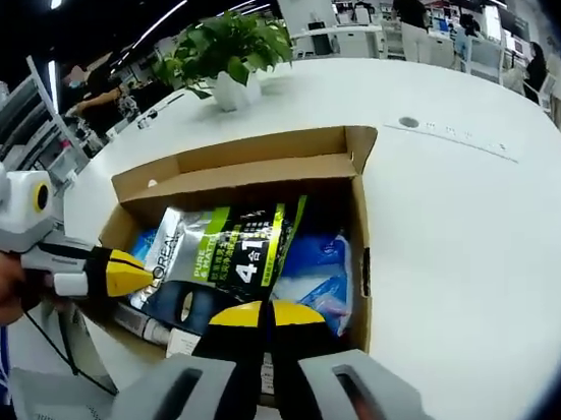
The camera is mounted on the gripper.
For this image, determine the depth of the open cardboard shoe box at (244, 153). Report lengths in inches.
12.8 inches
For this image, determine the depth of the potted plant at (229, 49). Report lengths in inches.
15.4 inches
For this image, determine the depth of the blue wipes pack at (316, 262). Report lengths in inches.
6.2 inches
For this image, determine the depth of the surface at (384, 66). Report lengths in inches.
22.6 inches
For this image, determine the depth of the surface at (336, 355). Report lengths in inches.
2.3 inches
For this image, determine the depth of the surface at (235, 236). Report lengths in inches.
6.8 inches
